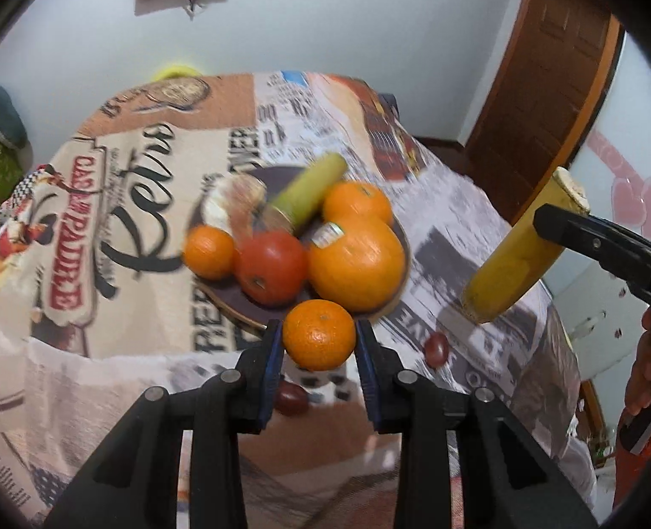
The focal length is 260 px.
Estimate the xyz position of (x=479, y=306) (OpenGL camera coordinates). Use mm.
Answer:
(108, -30, -158)

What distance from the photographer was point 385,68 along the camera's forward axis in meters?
1.17

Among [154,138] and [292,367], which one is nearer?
[292,367]

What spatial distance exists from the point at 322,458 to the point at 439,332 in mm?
127

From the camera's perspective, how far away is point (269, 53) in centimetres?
90.2

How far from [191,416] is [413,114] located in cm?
194.1

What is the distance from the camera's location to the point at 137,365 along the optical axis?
0.441ft

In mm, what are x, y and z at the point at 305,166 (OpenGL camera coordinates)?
(-23, 110, -281)

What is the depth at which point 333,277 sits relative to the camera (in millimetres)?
160

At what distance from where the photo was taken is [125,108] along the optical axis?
28.3 cm

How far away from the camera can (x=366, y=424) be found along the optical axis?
5.61 inches

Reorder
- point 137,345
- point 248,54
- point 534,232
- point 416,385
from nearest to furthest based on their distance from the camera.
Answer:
point 416,385 < point 534,232 < point 137,345 < point 248,54

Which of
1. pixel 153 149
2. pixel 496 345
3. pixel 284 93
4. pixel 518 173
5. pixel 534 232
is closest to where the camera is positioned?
pixel 534 232

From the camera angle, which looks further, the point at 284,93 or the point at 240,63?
the point at 240,63

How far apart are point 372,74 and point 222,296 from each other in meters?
1.54

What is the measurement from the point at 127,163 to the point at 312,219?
0.26 metres

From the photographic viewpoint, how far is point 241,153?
1.012ft

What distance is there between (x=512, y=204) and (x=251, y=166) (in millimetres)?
2024

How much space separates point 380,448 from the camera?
0.433ft

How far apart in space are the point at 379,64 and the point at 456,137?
111.1 cm

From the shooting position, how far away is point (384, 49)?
1.05m

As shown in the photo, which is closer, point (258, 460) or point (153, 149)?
point (258, 460)

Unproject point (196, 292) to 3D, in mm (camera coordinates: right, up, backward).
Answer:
(-95, -21, -175)
